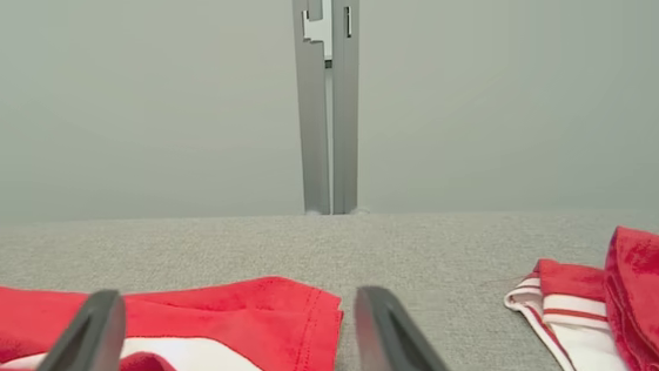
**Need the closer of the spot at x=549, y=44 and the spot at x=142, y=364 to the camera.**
The spot at x=142, y=364

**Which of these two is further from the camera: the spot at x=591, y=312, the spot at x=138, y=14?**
The spot at x=138, y=14

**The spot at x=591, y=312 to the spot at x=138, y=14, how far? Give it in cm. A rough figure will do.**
About 63 centimetres

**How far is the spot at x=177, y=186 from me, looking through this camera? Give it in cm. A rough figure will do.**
About 82 centimetres

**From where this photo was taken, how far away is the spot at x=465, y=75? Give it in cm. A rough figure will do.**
About 77 centimetres

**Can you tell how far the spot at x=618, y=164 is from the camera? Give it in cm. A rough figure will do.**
About 81 centimetres

